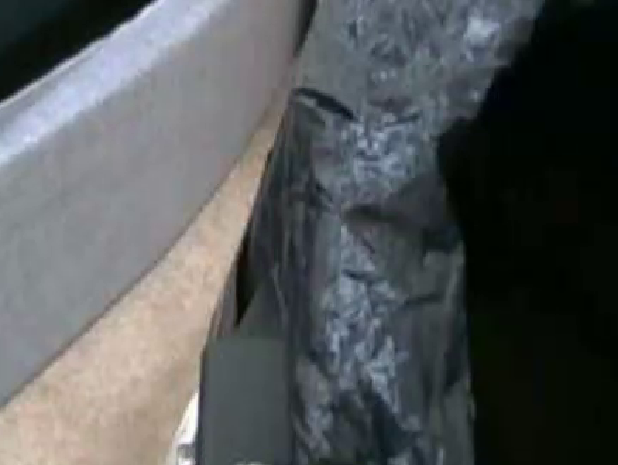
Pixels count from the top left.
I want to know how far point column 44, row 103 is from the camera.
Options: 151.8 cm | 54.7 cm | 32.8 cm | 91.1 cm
54.7 cm
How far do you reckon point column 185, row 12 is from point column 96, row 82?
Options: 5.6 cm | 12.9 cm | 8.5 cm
12.9 cm
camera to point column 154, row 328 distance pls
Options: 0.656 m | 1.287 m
0.656 m
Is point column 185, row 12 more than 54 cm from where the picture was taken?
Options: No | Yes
Yes
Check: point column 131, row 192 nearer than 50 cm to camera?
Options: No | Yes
No
